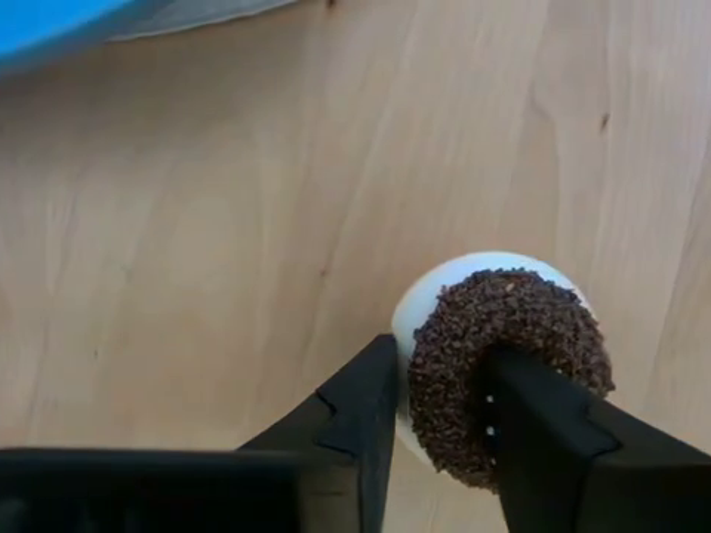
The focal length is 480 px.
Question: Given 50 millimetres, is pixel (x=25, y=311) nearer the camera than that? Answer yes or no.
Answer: No.

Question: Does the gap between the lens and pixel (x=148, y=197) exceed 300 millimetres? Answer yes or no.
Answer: No.

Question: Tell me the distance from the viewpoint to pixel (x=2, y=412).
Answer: Along the camera's viewing axis, pixel (x=2, y=412) is 108 millimetres out.

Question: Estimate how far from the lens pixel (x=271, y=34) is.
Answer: In this image, the depth of pixel (x=271, y=34) is roughly 107 millimetres.

